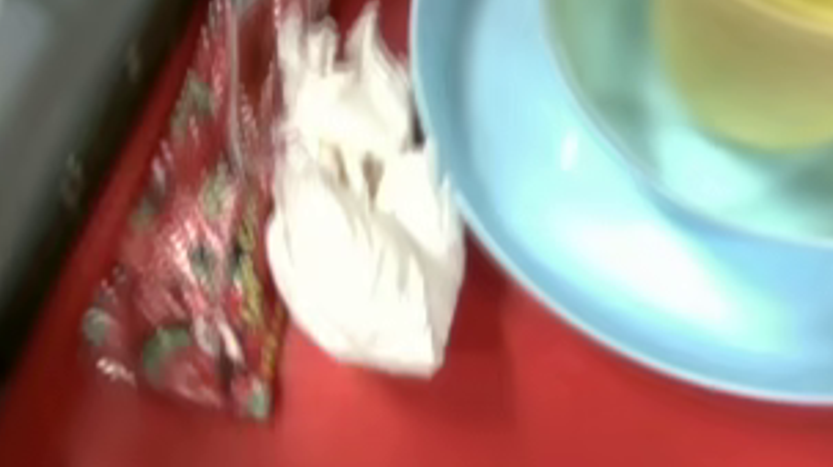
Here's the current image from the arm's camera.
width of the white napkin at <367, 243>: 4.1 cm
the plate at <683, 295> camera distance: 21.4 cm
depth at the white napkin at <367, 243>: 20.1 cm
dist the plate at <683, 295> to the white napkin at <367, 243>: 7.8 cm
